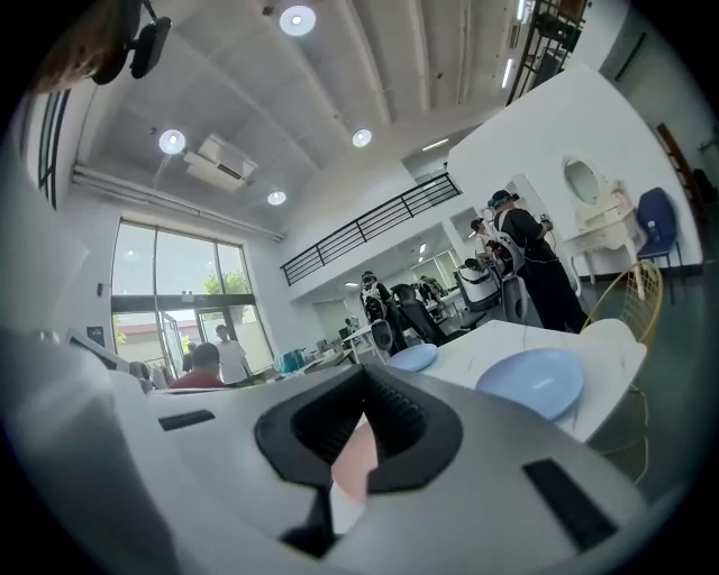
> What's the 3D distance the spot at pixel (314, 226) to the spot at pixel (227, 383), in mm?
They're about 4840 millimeters apart.
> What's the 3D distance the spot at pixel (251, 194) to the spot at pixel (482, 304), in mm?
They're about 7062 millimeters apart.
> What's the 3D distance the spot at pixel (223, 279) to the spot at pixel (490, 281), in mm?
They're about 6385 millimeters apart.
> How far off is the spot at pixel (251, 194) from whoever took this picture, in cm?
It's roughly 450.3 centimeters from the lens.
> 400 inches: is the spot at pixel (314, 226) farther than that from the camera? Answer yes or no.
no
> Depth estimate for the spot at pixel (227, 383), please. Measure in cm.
Around 187.8 centimeters.
